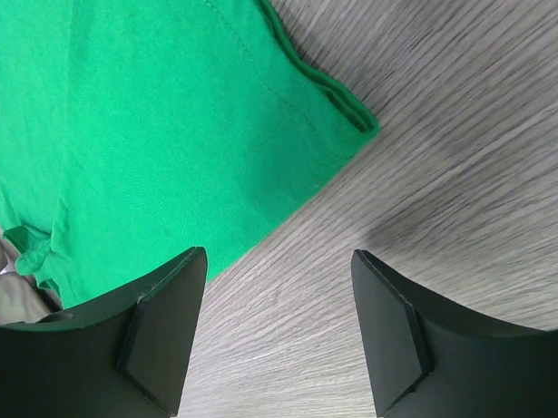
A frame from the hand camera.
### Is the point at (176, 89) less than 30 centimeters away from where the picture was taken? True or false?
true

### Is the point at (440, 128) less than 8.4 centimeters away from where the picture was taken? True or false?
false

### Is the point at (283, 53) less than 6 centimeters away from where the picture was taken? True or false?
false

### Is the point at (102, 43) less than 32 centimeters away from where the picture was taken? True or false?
true

